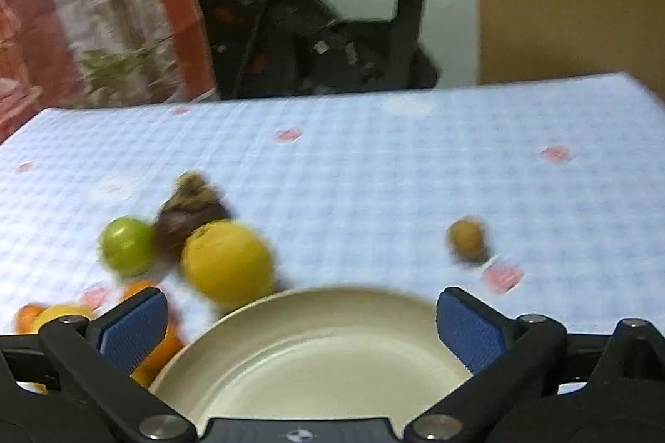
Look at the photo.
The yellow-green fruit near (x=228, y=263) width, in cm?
Approx. 5 cm
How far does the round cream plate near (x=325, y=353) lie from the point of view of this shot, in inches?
Approx. 10 in
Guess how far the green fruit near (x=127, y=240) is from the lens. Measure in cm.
Approx. 31 cm
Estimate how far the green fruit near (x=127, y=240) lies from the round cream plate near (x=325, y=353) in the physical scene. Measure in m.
Approx. 0.16 m
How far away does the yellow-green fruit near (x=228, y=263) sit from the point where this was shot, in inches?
Approx. 10 in
